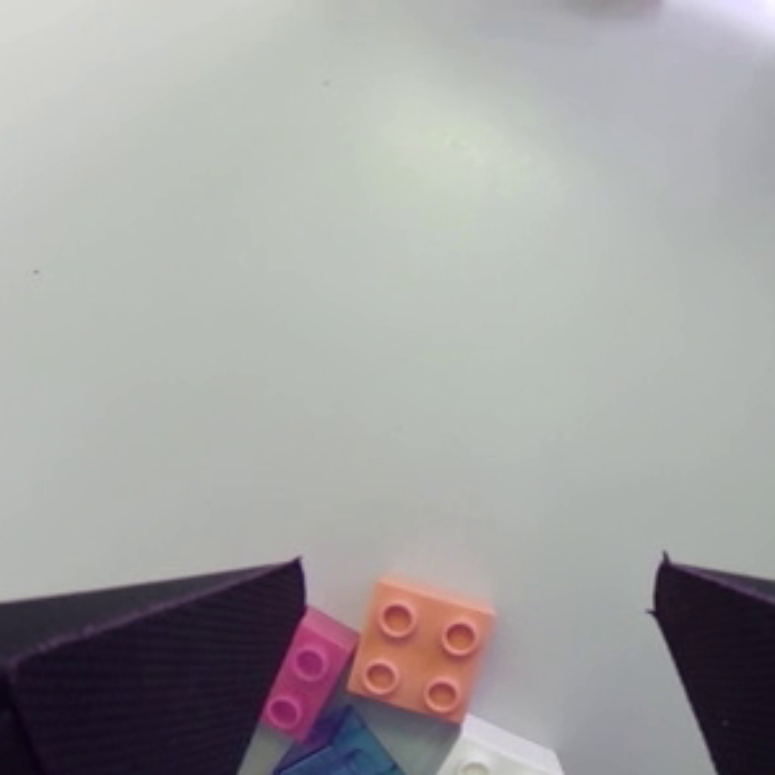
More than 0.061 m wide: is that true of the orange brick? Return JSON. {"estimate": false}
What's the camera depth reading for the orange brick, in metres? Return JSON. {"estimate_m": 0.140}
